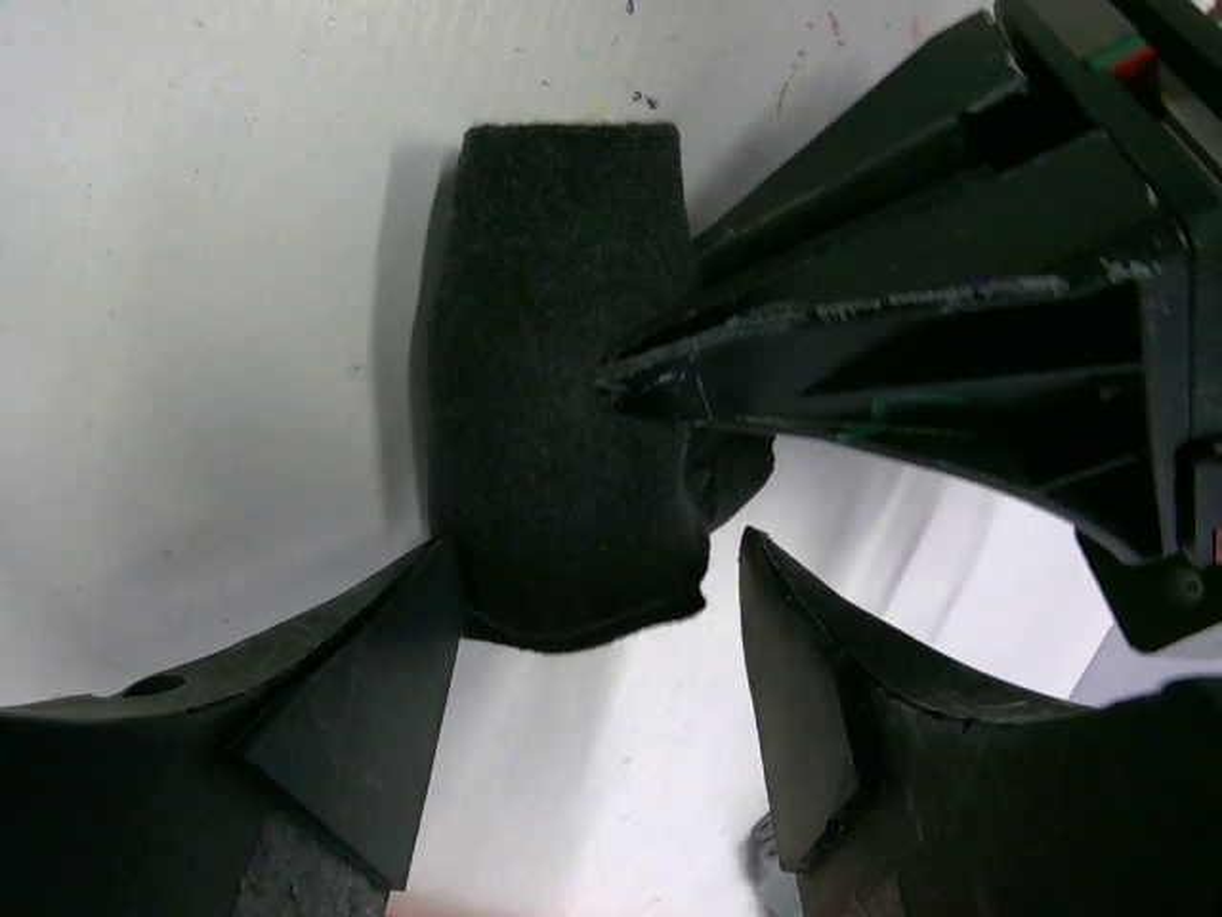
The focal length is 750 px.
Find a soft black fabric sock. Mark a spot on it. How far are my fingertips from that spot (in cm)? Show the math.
Where the fingertips would meet: at (599, 548), depth ≈ 14.9 cm
Soft black fabric sock: at (566, 505), depth ≈ 13.2 cm
Forward = object depth - fingertip depth = 13.2 - 14.9 = -1.7 cm
Right of the fingertips ≈ -0.5 cm
Down from the fingertips ≈ -1.0 cm
Distance = sqrt(forward^2 + right^2 + down^2) = sqrt((-1.7)^2 + (-0.5)^2 + (-1.0)^2) = 2.0 cm
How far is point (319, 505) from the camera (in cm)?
14.1
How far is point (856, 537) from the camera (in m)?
0.261
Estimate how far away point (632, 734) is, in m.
0.235
